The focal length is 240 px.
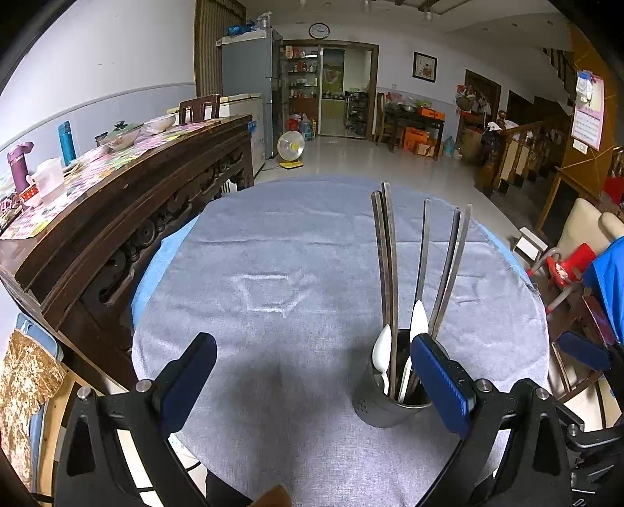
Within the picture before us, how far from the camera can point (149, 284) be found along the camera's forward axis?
1.214 ft

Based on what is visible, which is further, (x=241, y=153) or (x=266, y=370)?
(x=241, y=153)

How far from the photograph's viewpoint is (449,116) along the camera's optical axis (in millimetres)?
3438

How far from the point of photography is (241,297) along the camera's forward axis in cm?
36.8

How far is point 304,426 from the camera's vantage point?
0.228 metres

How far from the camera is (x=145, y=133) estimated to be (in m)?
0.626

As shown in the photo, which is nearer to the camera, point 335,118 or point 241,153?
point 241,153

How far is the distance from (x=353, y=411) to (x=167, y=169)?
0.569 metres

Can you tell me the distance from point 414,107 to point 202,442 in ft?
14.690

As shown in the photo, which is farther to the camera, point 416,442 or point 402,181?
point 402,181

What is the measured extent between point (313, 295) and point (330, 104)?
514.3cm

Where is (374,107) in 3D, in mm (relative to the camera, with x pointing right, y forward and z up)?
(1192, 3668, 3020)

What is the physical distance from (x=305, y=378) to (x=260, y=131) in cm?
263.6

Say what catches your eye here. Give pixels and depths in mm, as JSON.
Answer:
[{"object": "table", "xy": [273, 242], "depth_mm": 480}]

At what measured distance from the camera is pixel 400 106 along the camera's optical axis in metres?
3.177

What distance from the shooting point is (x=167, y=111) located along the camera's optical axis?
1.295 metres

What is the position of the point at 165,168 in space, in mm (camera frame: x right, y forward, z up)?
(-322, 423, 219)

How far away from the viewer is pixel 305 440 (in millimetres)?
215
